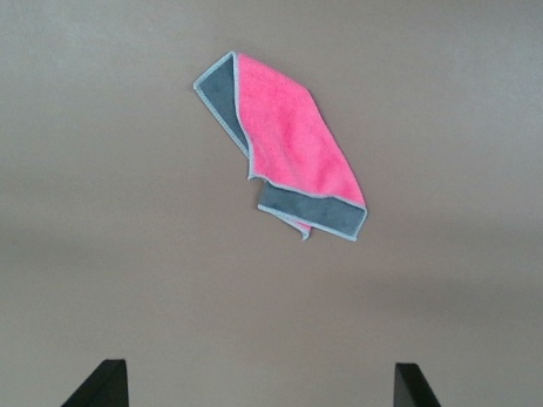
Question: Give me the range from the camera to the surface at (x=436, y=36). (Unit: inches) Use a full sentence.
Answer: From the lens, the surface at (x=436, y=36) is about 21.0 in away.

Question: Tell me the distance between the surface at (x=436, y=36) and the surface at (x=312, y=151). (Unit: inches) Use a full sentence.
Answer: The actual distance between the surface at (x=436, y=36) and the surface at (x=312, y=151) is close to 8.0 in.

Question: Report the point-to-point distance between the surface at (x=161, y=381) and the surface at (x=501, y=273). (Unit: inches) Reply in plain English.
Answer: Straight-line distance, the surface at (x=161, y=381) to the surface at (x=501, y=273): 19.5 in.

Question: Next, the distance between the surface at (x=25, y=119) and the surface at (x=438, y=389). (Unit: inches) Use a full sentence.
Answer: As the crow flies, the surface at (x=25, y=119) to the surface at (x=438, y=389) is 26.1 in.

Question: Quick one: depth of the surface at (x=438, y=389)? (Unit: inches) Use a full sentence.
Answer: The surface at (x=438, y=389) has a depth from the camera of 25.0 in.

Question: does the camera sit more than 45 in from the surface at (x=501, y=273)
Answer: No

